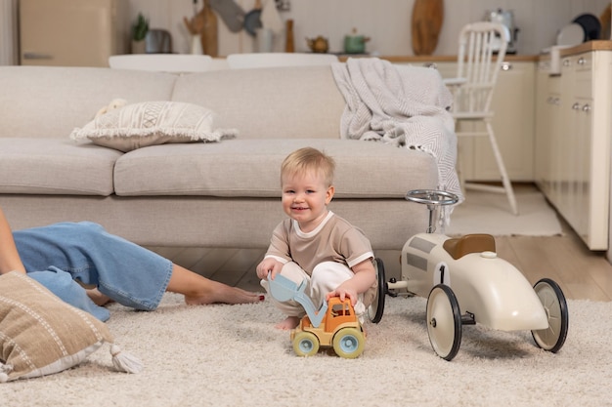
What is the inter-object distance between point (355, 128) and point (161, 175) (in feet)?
2.98

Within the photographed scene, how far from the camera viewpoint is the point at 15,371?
1759 mm

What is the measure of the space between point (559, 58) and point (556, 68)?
0.19 feet

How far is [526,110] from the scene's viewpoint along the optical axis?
19.2ft

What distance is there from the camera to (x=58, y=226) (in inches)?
85.8

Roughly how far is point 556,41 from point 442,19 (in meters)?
0.87

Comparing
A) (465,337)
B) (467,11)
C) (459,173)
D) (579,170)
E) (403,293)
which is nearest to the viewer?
(465,337)

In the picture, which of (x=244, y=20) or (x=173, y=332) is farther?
(x=244, y=20)

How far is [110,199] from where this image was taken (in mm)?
2773

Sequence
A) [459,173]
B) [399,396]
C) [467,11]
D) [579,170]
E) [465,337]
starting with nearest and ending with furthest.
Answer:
[399,396] < [465,337] < [579,170] < [459,173] < [467,11]

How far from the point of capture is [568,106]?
162 inches

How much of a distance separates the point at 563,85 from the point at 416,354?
276 cm

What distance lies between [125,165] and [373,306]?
97 cm

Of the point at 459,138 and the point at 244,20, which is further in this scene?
the point at 244,20

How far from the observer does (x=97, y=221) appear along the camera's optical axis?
276 cm

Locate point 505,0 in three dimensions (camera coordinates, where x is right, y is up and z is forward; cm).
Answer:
(151, 154, 644)

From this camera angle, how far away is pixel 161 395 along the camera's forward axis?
168 cm

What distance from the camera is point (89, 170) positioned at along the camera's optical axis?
273 cm

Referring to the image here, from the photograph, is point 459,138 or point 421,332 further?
point 459,138

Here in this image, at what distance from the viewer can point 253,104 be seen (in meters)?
3.44

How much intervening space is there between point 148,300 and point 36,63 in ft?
14.8

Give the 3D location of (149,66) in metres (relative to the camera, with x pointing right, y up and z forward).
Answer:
(-0.83, 0.73, 4.51)

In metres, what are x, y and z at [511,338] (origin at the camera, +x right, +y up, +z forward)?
(0.52, -0.34, 2.14)
